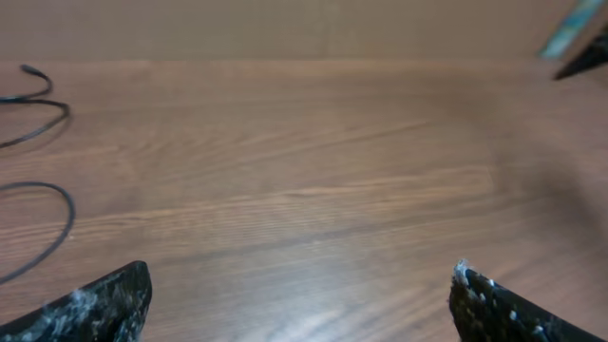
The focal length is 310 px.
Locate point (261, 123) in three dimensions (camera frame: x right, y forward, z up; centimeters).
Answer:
(-7.2, 51.2, 7.9)

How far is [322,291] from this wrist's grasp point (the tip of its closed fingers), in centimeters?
25.5

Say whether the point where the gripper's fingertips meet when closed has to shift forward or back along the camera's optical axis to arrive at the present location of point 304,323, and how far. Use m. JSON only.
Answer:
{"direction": "forward", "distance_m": 0.211}

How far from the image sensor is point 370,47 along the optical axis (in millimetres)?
732

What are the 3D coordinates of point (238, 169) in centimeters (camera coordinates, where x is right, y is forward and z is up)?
(-9.3, 43.4, 0.3)

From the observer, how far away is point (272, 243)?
36.2cm

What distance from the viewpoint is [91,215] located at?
35.3 cm

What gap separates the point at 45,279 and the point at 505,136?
72.5 cm

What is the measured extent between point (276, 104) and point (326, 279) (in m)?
0.329

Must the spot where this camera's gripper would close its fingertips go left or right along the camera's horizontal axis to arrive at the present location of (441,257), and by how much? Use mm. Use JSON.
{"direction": "right", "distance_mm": 170}

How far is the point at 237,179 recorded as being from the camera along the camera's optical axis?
422 millimetres

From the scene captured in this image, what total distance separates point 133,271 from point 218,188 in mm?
327

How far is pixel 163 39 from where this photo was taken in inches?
23.29

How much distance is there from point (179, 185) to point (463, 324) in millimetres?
377

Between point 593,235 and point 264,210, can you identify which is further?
point 593,235

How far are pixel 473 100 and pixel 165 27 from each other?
64.8cm

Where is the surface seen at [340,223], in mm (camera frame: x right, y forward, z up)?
(45, 395, -67)

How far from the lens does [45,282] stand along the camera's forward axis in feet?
0.974

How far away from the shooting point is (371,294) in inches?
13.26

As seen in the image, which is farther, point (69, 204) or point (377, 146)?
point (377, 146)

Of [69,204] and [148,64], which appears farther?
[148,64]

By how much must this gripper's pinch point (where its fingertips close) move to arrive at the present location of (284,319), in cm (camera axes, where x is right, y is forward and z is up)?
(-2.0, 21.0, -11.3)

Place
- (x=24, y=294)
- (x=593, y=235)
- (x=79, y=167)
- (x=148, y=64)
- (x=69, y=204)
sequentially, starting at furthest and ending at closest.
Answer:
(x=148, y=64) > (x=593, y=235) > (x=79, y=167) > (x=69, y=204) > (x=24, y=294)

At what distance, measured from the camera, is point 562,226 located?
0.446m

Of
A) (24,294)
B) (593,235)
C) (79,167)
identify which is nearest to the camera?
(24,294)

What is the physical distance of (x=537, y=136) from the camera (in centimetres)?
60.5

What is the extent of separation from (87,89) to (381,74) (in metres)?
0.569
